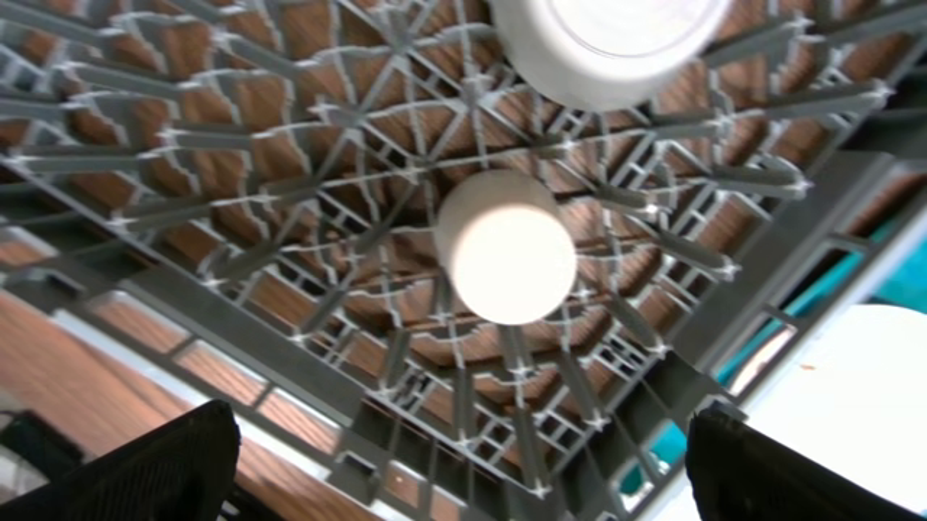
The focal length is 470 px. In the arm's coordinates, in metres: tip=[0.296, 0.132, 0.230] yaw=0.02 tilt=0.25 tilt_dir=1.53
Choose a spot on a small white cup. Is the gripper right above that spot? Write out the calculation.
Small white cup: pixel (503, 240)
Spot straight below the gripper: (459, 283)
Offset right in the image ~ 0.019 m
Offset up in the image ~ 0.019 m
Image right, in the arm's axes = (cos(yaw), sin(yaw)) = (cos(0.02), sin(0.02)) = (1.000, 0.020)
Image up, in the arm's axes = (-sin(yaw), cos(yaw)) = (-0.020, 1.000)
Move = offset right * image right + offset up * image up = 0.019 * (1.000, 0.020) + 0.019 * (-0.020, 1.000) = (0.019, 0.019) m
Goal = tip + move = (0.296, 0.132) + (0.019, 0.019) = (0.315, 0.151) m
Distance to move = sqrt(0.019**2 + 0.019**2) = 0.027 m
Lined up (within 0.02 m)? 0.027 >= 0.02, so no
